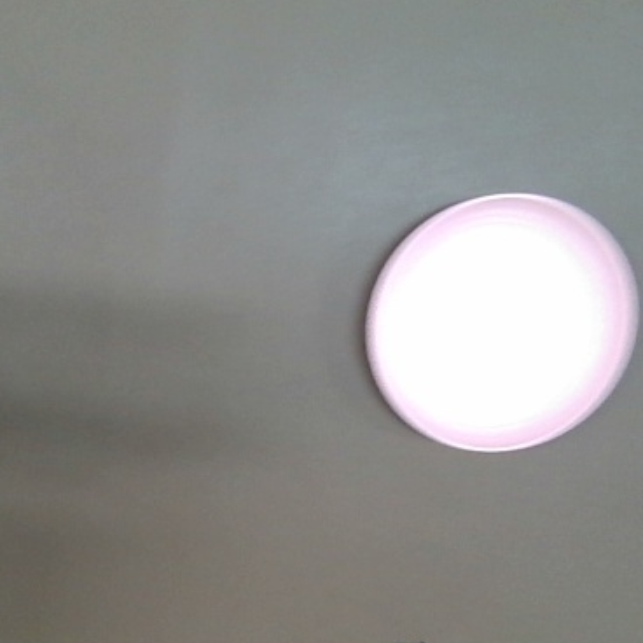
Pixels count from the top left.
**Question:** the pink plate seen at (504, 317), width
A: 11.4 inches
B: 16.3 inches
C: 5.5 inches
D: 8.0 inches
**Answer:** D

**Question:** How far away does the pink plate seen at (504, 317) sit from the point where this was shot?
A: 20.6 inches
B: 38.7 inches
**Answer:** A

